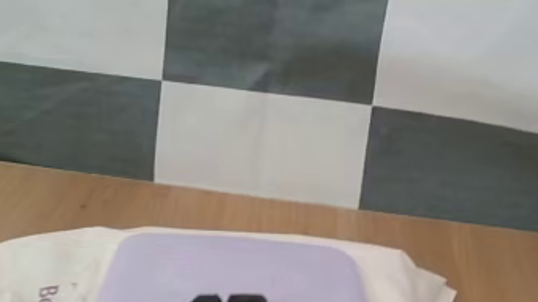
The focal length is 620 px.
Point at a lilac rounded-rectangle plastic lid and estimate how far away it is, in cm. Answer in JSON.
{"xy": [310, 283], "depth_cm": 26.3}
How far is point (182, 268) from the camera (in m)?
0.26
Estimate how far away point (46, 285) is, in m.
0.29
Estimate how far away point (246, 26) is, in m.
0.44
